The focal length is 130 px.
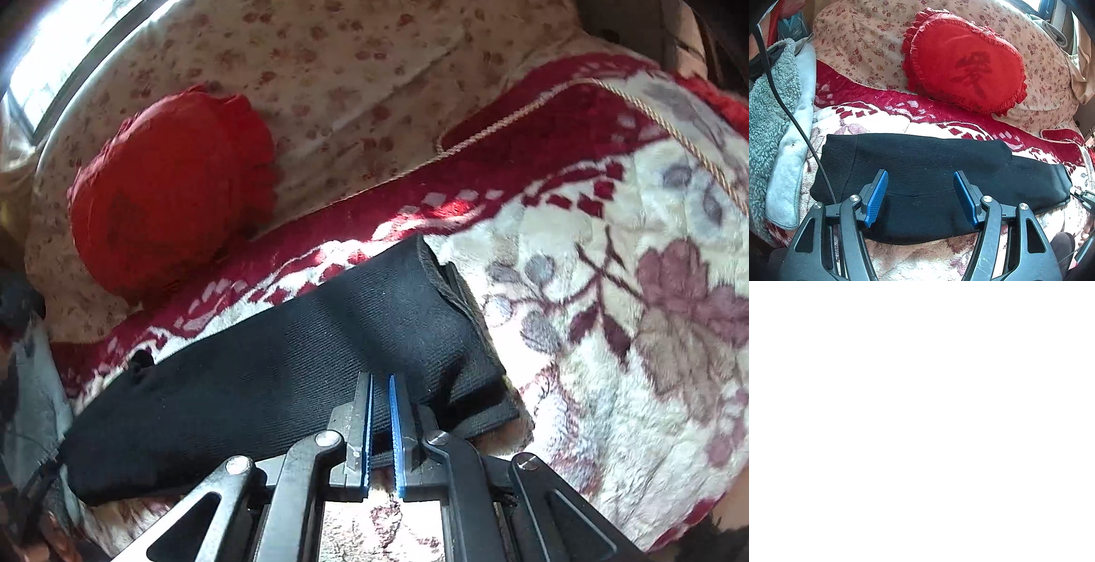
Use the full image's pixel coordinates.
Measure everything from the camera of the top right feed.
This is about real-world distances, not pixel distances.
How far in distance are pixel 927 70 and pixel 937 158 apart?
0.835ft

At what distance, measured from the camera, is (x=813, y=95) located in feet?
0.73

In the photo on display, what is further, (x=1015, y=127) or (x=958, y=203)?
(x=1015, y=127)

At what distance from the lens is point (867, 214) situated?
0.07m

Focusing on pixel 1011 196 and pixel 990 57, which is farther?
pixel 990 57

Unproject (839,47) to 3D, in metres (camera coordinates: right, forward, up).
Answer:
(-0.325, 0.359, 0.379)

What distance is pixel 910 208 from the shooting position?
129mm

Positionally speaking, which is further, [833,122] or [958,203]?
[833,122]

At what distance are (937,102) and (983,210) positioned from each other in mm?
319

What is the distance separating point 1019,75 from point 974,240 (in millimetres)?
456

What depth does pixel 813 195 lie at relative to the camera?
0.11m

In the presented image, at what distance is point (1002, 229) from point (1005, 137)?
229 millimetres

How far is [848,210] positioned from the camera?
6.1 centimetres

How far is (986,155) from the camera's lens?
0.20m

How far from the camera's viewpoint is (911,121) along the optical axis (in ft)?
0.84

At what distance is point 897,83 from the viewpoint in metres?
0.43

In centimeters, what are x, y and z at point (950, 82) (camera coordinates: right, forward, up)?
(8.2, 32.8, 15.9)
